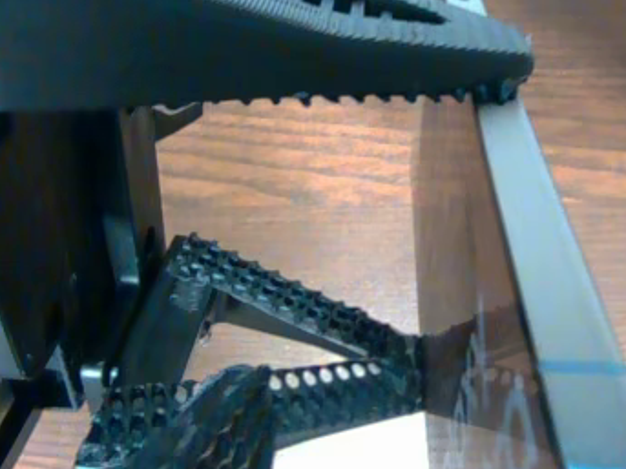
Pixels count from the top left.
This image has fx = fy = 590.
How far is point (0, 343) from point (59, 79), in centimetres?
4.6

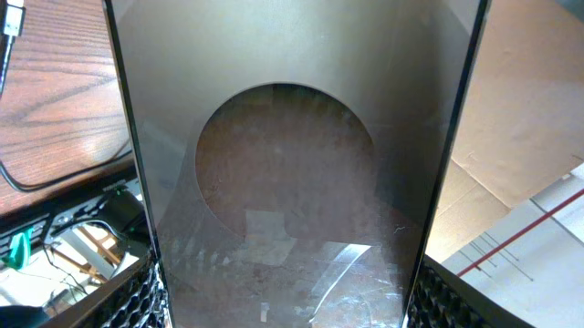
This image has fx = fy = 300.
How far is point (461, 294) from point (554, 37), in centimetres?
92.1

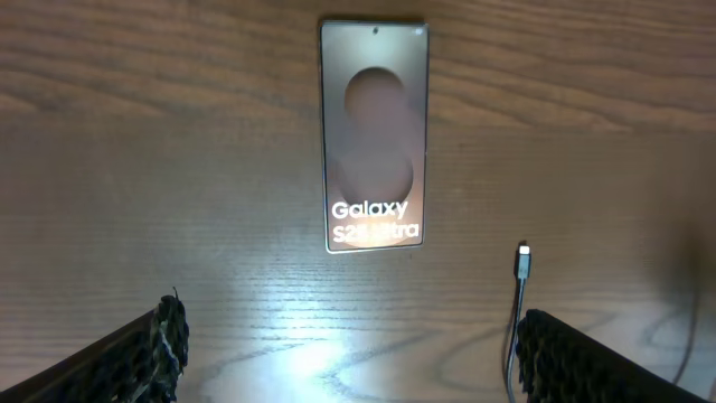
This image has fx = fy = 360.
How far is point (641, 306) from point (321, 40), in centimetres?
39.9

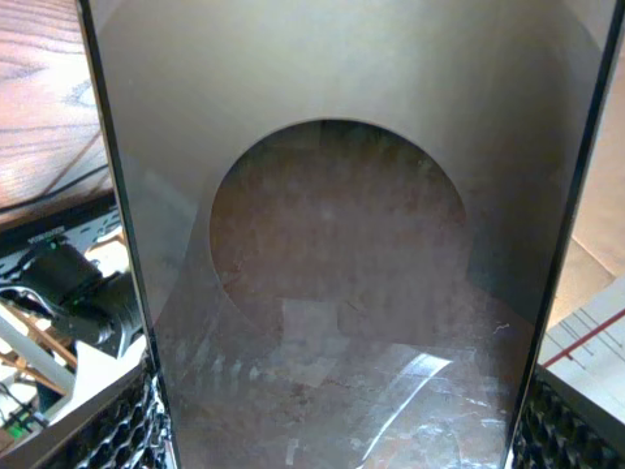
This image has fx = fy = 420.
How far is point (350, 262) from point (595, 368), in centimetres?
375.0

